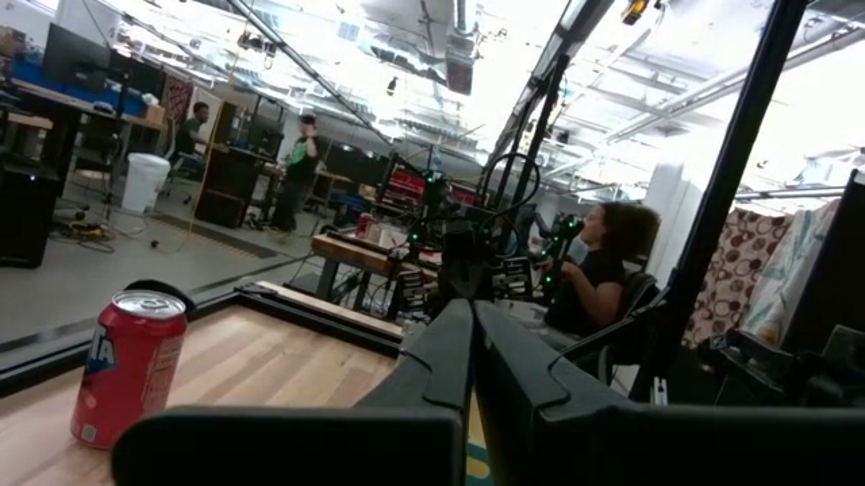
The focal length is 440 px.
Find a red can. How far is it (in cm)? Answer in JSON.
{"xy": [137, 344], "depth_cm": 35.5}
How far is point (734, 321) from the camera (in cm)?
302.3
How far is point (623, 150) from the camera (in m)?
5.109
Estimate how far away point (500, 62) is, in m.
4.780
